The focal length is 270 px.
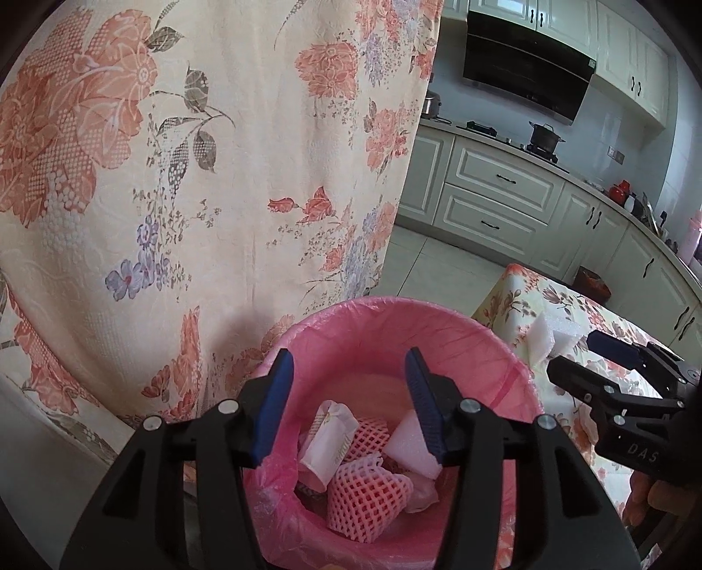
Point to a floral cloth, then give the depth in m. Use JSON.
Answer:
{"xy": [176, 176], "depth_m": 0.132}

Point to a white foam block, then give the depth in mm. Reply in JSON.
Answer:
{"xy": [408, 443], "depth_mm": 249}

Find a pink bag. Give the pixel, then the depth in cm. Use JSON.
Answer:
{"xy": [395, 307], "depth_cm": 26.1}

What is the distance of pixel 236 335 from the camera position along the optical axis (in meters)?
0.261

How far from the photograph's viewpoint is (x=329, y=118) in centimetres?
23.2

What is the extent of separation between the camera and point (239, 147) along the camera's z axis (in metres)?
0.174

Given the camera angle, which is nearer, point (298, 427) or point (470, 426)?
point (470, 426)

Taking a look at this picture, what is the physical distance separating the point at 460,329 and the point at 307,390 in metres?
0.171

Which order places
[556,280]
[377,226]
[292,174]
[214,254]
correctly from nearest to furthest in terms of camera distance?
[214,254]
[292,174]
[377,226]
[556,280]

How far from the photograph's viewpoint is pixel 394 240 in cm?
171.1

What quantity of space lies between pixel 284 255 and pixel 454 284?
1.316 m

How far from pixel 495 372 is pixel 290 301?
253mm

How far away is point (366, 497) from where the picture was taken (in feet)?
0.663

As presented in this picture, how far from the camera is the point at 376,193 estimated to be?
18.44 inches

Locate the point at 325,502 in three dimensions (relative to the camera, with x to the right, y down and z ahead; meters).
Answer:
(-0.026, 0.238, 0.231)

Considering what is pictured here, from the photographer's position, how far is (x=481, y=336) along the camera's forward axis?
239 mm

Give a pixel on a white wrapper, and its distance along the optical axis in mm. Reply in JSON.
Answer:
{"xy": [329, 439], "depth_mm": 240}

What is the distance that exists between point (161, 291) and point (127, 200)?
5.9 centimetres

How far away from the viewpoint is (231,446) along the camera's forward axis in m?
0.063

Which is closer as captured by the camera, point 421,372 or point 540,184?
point 421,372

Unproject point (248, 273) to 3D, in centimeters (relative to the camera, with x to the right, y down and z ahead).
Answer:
(-9.6, -1.5, 24.7)
